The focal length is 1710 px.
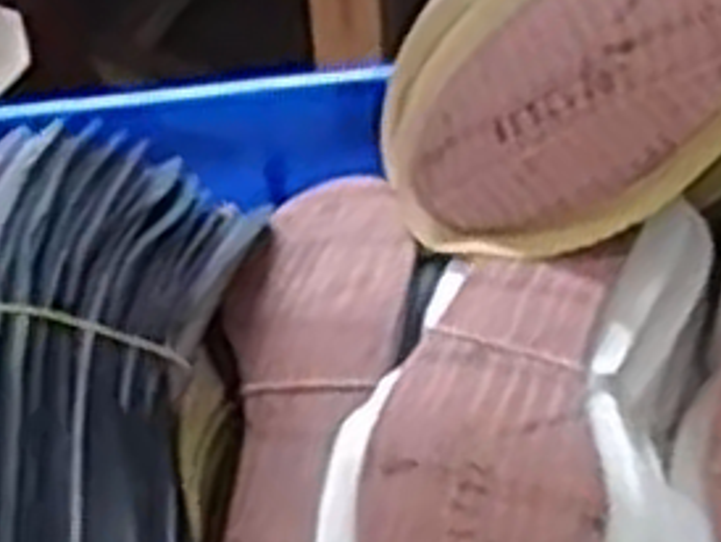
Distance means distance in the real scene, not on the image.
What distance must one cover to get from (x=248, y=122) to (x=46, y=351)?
0.207 metres

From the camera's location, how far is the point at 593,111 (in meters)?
0.601

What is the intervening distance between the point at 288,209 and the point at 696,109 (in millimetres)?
182

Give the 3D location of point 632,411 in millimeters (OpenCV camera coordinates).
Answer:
(93, 48, 590)

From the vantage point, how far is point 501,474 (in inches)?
21.44

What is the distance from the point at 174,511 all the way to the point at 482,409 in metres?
0.112

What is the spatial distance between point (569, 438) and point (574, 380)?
0.089 feet

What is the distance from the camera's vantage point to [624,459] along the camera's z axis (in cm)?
55.6

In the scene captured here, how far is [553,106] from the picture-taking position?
607mm

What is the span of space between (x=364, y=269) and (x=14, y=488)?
0.528 ft

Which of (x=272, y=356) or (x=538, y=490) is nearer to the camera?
(x=538, y=490)

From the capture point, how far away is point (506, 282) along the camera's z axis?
23.83 inches

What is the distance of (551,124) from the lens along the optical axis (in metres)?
0.608

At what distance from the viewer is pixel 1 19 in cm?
128.0

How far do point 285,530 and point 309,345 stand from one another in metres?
0.071

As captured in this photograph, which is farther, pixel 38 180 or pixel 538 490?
pixel 38 180

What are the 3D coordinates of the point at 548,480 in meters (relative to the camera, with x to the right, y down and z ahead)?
(0.059, 0.066, 0.543)

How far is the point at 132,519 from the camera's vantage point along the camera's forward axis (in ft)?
1.852

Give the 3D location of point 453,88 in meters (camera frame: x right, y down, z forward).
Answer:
(0.034, -0.067, 0.633)

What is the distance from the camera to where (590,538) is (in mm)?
535
